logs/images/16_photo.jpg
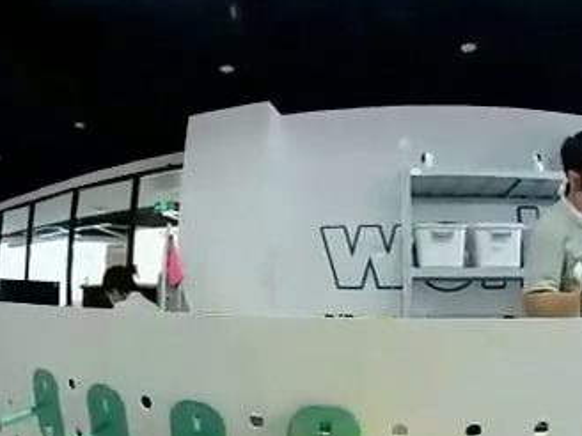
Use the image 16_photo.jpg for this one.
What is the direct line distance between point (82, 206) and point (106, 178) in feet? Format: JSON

{"value_ft": 2}

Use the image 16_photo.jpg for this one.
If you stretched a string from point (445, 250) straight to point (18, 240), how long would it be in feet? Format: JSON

{"value_ft": 17}

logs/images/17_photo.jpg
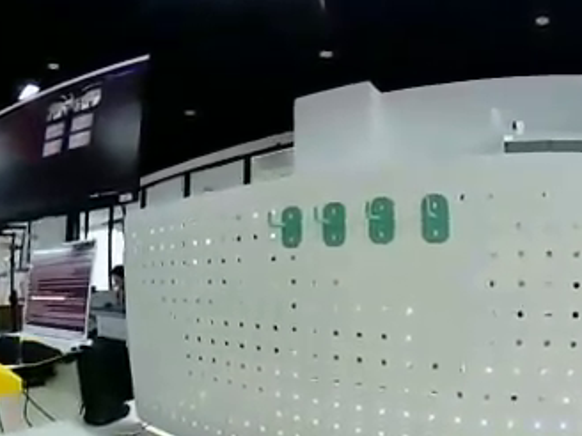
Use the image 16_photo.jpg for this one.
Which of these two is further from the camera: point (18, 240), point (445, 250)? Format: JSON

{"value": "point (18, 240)"}

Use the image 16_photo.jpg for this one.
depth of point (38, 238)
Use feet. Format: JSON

{"value_ft": 14}

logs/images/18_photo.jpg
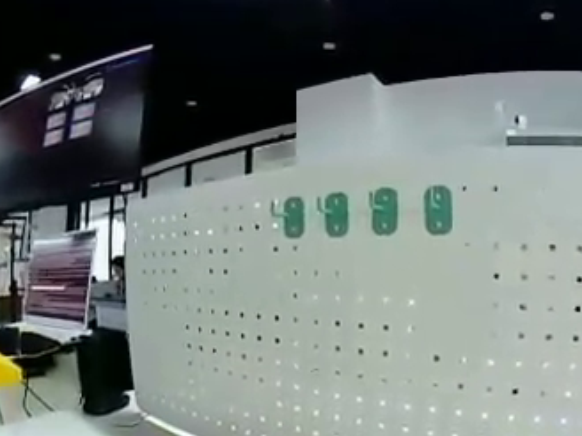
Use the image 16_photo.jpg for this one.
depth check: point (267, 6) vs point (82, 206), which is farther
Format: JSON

{"value": "point (82, 206)"}

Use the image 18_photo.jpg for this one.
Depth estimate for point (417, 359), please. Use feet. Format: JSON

{"value_ft": 1}

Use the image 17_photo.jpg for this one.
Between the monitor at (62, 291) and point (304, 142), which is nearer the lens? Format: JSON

{"value": "monitor at (62, 291)"}

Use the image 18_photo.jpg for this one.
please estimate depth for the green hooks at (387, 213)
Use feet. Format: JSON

{"value_ft": 1}

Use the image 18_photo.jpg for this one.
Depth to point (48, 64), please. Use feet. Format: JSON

{"value_ft": 8}

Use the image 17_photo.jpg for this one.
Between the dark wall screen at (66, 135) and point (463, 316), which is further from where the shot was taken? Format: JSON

{"value": "dark wall screen at (66, 135)"}

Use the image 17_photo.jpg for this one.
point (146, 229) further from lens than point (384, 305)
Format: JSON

{"value": true}

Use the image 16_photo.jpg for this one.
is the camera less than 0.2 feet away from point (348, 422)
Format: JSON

{"value": false}

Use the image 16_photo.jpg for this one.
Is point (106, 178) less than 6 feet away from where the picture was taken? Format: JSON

{"value": false}

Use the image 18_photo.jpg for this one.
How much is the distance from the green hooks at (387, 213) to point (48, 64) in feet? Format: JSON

{"value_ft": 10}

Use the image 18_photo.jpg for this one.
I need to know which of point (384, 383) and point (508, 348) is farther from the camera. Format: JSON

{"value": "point (384, 383)"}

